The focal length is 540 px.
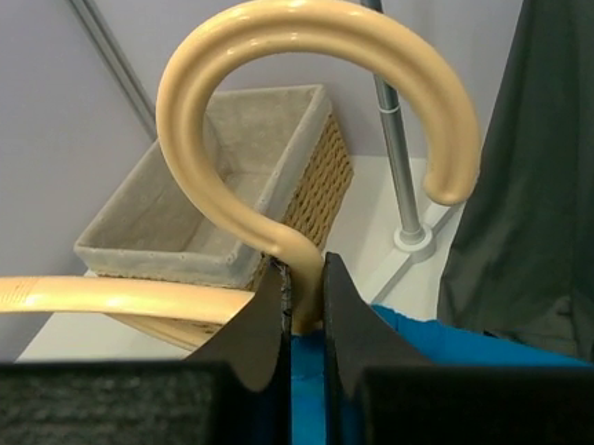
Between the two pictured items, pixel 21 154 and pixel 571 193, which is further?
pixel 21 154

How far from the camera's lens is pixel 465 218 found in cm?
63.1

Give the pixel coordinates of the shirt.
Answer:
(476, 342)

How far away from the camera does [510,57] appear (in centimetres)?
52.6

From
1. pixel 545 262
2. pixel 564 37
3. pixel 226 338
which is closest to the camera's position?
pixel 226 338

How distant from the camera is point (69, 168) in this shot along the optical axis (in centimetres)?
94.8

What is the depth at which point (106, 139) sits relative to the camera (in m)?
1.01

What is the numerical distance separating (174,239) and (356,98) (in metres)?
0.36

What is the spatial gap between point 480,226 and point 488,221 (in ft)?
0.04

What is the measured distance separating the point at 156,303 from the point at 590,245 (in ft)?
1.47

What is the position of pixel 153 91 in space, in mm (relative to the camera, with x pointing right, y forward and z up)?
(-276, 1037, 252)

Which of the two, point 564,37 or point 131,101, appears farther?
point 131,101

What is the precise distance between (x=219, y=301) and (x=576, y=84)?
1.460 ft

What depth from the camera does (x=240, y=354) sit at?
0.271 ft

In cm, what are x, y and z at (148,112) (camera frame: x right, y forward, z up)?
(-29.3, 106.5, 21.8)

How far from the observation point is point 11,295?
16.1cm

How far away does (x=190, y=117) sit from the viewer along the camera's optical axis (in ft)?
0.35

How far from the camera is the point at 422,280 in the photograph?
722mm
